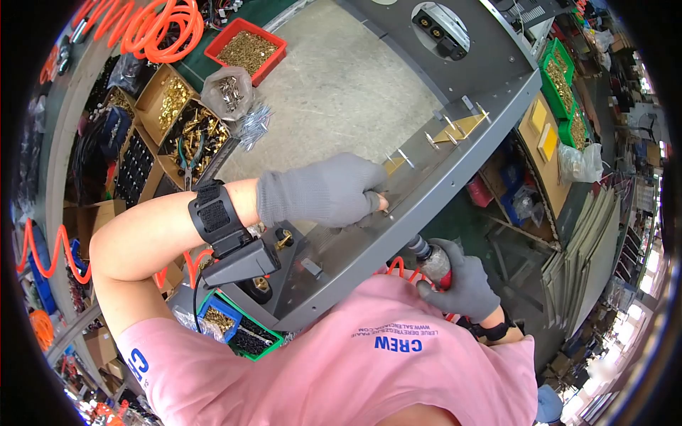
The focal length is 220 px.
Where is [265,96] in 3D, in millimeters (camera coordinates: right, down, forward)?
(-194, -275, 452)

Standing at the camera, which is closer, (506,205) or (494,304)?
(494,304)

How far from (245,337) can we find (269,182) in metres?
0.57

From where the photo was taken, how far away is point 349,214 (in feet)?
0.61

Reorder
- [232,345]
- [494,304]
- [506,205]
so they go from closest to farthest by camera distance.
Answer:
1. [494,304]
2. [232,345]
3. [506,205]

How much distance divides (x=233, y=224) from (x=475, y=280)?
288 millimetres

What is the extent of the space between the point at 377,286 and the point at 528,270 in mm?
2491

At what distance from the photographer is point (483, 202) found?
1.18 m

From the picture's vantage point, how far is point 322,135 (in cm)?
48.3

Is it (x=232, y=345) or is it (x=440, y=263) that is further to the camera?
(x=232, y=345)

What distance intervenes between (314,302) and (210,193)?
0.500ft

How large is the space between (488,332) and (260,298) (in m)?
0.34

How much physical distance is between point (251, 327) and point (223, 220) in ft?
1.61

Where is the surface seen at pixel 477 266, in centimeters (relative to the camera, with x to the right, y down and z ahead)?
(18.4, 7.9, 25.7)

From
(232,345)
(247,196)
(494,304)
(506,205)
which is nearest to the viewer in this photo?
(247,196)

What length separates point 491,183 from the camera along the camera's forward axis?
999 millimetres

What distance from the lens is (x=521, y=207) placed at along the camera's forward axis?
0.94 meters

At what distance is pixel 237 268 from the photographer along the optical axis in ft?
0.52

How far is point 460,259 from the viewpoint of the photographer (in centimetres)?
25.1

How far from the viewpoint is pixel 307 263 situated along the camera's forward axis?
247 mm

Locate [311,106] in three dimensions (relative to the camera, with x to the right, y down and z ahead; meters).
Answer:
(-0.080, -0.242, 0.465)

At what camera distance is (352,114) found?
1.579 feet

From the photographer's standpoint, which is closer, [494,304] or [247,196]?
[247,196]
